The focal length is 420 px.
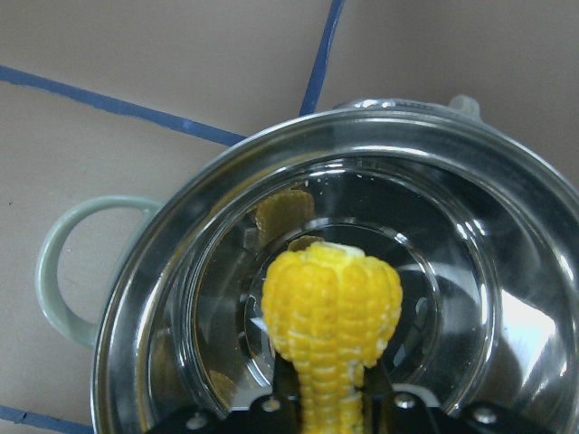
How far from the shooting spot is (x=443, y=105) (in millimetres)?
304

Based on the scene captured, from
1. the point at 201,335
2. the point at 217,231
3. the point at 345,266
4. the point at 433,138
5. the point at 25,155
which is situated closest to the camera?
the point at 345,266

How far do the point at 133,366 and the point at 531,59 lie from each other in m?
0.330

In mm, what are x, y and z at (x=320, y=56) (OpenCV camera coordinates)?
(20, -116, 299)

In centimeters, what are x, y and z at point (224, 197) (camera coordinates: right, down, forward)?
(-2.8, -0.9, 17.8)

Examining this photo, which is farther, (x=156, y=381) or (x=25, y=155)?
(x=25, y=155)

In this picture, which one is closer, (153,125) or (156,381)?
(156,381)

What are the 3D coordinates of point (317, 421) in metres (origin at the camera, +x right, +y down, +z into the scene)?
(0.006, 0.052, 0.107)

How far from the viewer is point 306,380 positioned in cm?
13.0

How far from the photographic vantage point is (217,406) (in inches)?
9.59

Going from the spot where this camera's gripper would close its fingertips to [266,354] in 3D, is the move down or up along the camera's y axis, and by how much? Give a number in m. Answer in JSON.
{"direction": "down", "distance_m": 0.028}

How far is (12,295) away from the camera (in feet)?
0.998

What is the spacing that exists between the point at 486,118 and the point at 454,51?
0.177 feet

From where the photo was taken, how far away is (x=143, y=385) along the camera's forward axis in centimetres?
18.5

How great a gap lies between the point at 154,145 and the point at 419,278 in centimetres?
20.4

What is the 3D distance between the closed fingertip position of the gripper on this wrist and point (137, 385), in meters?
0.085

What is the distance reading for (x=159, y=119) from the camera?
0.296m

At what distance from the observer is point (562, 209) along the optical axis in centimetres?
18.4

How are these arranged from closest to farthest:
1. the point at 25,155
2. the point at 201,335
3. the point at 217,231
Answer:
1. the point at 217,231
2. the point at 201,335
3. the point at 25,155

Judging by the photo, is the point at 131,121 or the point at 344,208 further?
the point at 131,121

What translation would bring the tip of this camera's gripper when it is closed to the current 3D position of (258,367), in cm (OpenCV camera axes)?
(-3.4, 4.0, 11.4)

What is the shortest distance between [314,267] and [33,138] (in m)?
0.260

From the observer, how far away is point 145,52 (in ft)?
0.959

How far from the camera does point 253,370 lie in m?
0.274

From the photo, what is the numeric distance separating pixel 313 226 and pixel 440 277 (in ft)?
0.293

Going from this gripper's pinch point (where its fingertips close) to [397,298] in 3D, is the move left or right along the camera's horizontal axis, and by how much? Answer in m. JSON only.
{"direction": "right", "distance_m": 0.021}

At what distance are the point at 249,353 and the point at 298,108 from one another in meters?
0.172
